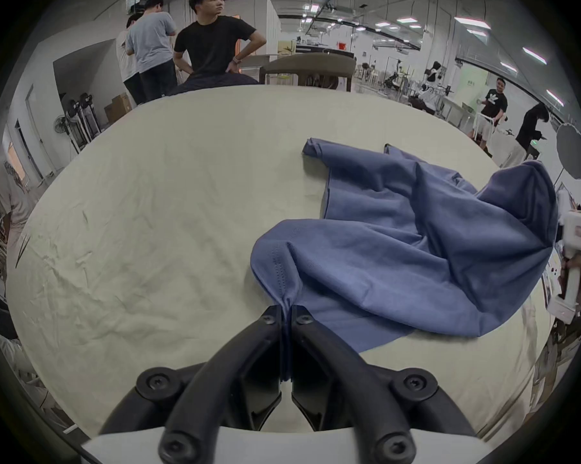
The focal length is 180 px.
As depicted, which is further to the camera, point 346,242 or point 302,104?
point 302,104

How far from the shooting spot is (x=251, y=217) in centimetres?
19.5

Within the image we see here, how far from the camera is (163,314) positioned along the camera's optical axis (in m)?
0.130

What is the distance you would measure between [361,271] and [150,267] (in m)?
0.206

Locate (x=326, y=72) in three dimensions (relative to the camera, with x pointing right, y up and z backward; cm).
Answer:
(20.5, 88.7, -74.6)

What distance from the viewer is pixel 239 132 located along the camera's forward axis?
0.314 metres

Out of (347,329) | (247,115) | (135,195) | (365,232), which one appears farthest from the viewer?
(247,115)

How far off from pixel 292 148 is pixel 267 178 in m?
0.088

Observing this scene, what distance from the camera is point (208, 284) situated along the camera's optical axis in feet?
0.493

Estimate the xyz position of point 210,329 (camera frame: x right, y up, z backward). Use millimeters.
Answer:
(-67, -83, -130)

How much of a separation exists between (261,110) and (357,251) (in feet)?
1.413

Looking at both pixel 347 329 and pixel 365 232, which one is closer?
pixel 347 329

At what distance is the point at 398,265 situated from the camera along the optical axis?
15.2cm

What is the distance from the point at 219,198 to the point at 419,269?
0.237m

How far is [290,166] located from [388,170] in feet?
0.467

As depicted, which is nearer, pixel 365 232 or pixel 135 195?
pixel 365 232

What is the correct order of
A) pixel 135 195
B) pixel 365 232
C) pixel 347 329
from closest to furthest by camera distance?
pixel 347 329
pixel 365 232
pixel 135 195

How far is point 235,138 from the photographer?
29.7 cm

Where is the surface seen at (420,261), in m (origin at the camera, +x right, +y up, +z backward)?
(0.131, -0.030, -0.152)

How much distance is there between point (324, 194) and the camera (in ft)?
0.723

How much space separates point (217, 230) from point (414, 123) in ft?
2.359

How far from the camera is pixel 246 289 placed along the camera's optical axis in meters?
0.149

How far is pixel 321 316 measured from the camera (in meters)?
0.130
